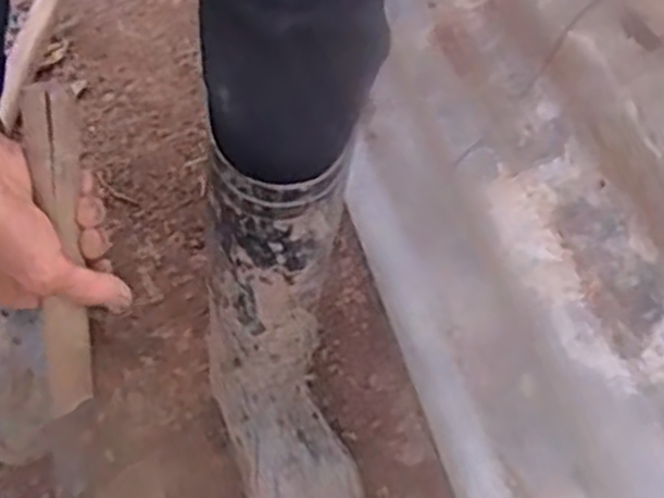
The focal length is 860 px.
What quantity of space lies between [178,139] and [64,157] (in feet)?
1.73

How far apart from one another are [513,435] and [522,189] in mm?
184

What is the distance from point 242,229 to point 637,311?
264mm

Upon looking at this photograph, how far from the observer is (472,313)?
701mm

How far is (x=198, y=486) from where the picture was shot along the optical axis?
75.1cm

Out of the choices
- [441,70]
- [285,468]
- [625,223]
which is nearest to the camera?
[625,223]

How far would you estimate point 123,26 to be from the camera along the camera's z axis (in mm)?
1138

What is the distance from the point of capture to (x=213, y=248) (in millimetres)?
577

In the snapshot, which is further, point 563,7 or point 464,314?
point 464,314

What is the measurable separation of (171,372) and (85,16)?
587 mm

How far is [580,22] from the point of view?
613 mm

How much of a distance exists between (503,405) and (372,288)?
20.5cm

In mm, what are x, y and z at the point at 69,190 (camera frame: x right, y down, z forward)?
(-151, -33, 490)

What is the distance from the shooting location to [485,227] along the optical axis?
67.6 cm

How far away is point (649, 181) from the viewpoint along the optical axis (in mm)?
548

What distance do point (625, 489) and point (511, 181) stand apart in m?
0.24

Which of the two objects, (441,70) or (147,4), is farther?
(147,4)

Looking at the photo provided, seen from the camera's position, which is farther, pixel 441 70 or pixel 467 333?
pixel 441 70

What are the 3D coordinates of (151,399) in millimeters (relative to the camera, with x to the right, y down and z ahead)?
(-175, 146, 822)

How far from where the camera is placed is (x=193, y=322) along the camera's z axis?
0.87 meters

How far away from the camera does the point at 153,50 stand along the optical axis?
110.1 centimetres

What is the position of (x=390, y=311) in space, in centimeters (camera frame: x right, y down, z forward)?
(5.3, 5.7, 78.0)

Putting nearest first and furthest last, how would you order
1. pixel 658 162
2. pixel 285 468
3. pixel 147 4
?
pixel 658 162
pixel 285 468
pixel 147 4
